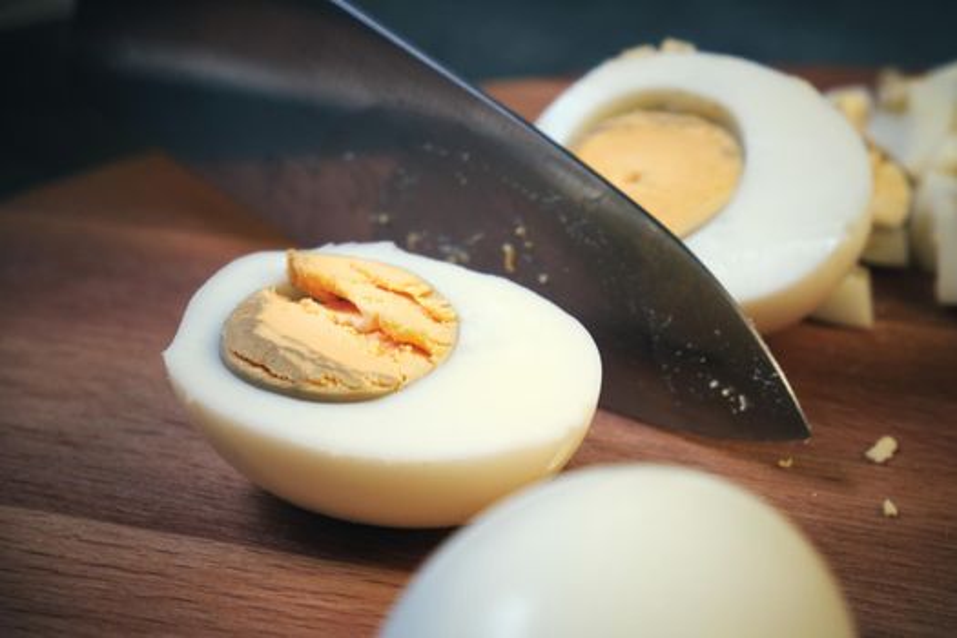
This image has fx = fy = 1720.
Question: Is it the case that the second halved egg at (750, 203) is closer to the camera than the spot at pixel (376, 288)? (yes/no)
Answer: no

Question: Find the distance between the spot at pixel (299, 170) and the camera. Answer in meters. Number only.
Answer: 0.278

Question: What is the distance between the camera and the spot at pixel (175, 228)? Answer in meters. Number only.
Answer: 0.291

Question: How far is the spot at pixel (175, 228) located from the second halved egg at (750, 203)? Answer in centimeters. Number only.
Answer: 10.1

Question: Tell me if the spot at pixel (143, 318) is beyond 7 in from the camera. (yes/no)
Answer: yes

